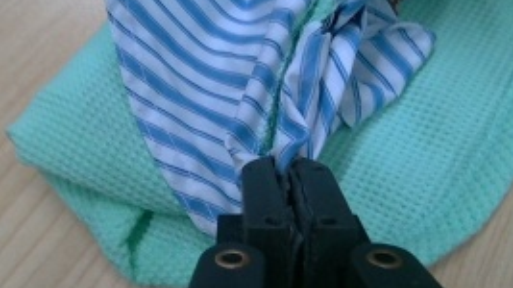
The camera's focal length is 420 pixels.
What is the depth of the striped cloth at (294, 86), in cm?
12.3
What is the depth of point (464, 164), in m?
0.13
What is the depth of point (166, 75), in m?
0.12
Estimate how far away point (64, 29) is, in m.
0.17
